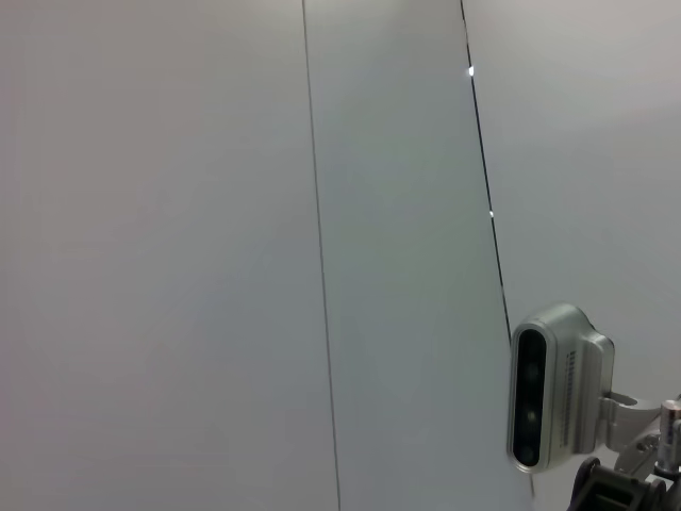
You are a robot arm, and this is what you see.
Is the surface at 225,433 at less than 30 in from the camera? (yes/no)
yes
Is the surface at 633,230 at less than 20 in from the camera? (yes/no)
no
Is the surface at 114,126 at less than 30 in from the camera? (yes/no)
yes
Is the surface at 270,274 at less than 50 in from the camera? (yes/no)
yes
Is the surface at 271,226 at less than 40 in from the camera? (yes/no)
yes
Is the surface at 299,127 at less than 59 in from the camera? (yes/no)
yes
